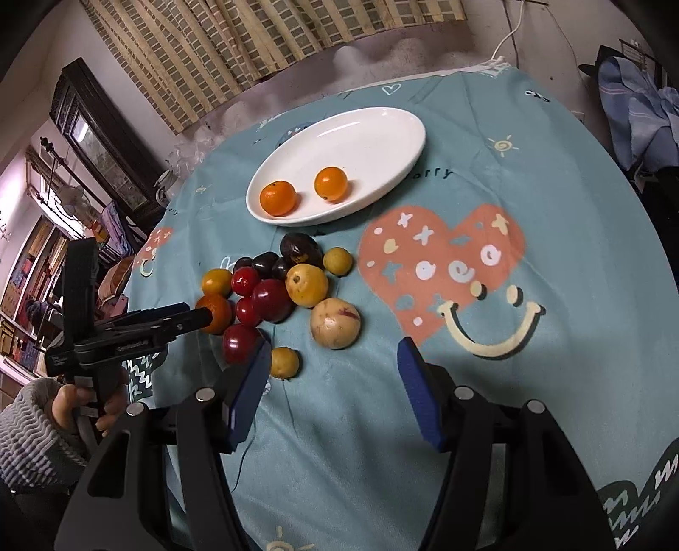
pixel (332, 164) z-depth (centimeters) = 34.2
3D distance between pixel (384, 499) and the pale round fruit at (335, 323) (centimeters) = 13.4
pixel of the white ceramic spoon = Not visible.
